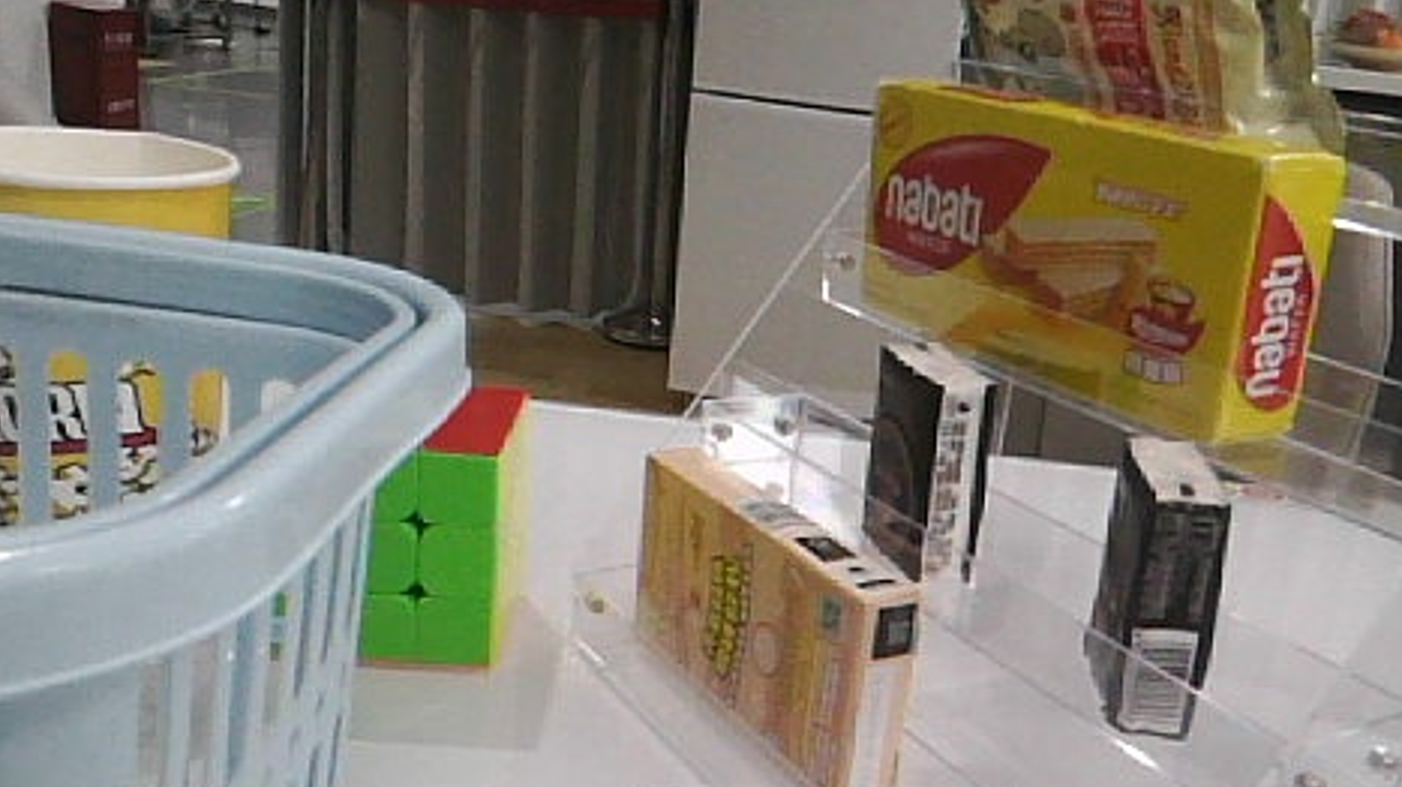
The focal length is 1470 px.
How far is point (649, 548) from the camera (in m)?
0.593
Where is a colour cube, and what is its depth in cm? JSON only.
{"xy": [451, 512], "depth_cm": 55.5}
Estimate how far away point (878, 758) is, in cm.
49.5
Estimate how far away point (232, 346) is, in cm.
39.1
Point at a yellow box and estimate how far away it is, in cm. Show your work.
Pixel: (1130, 259)
Endpoints: (1065, 387), (1115, 115)
Apparent span = sqrt((1115 - 1065)^2 + (387 - 115)^2) = 277 px
Actual span ≈ 9.2 cm
Depth = focal length * actual span / apparent span = 1470 * 9.2 / 277 = 48.8 cm
